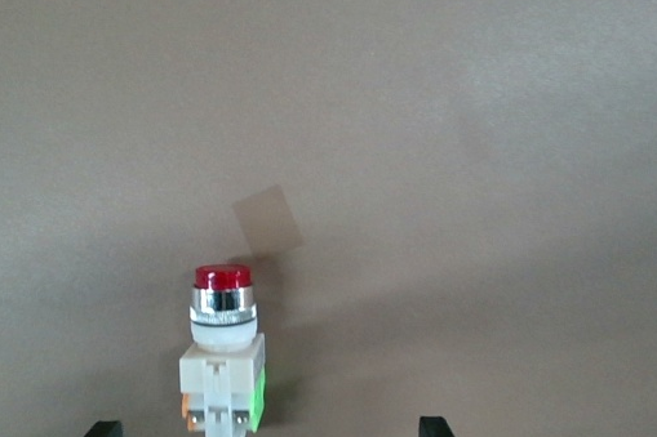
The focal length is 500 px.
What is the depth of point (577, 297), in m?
0.226
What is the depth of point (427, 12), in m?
0.212
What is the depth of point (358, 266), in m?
0.227
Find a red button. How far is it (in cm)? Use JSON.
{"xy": [217, 275], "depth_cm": 20.3}
